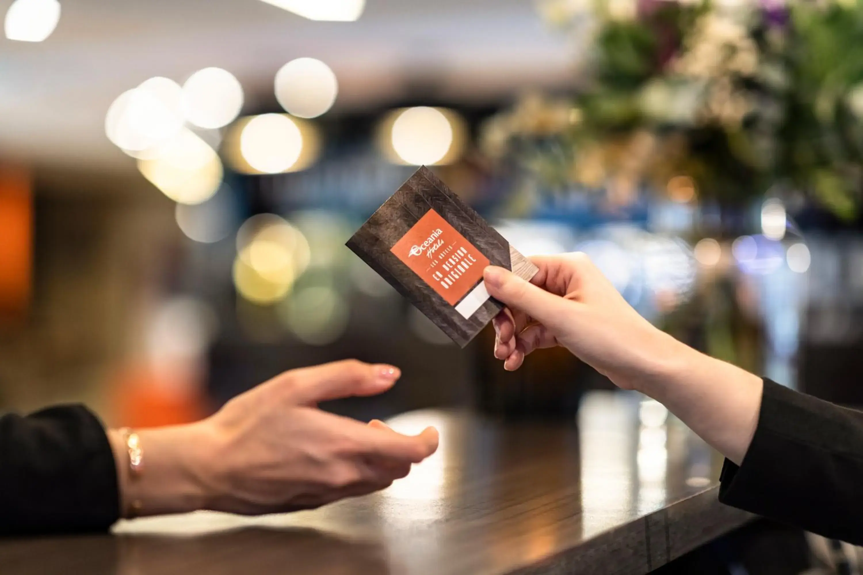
the orange label on card holder distance from viewpoint = 94.2 centimetres
the gold bracelet camera range = 96.0 centimetres
width across the orange label on card holder = 3.6 centimetres
the orange label on card holder end-to-end length = 5.2 centimetres
